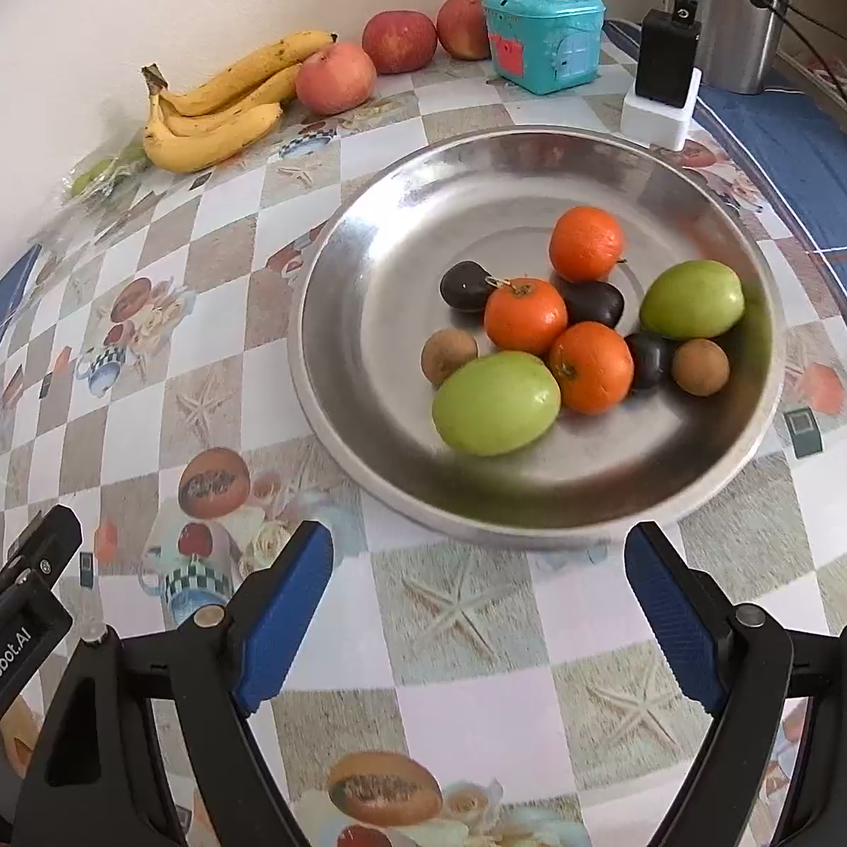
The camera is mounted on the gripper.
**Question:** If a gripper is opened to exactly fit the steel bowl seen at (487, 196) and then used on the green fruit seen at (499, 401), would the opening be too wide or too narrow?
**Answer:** too wide

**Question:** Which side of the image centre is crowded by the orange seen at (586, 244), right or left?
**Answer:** right

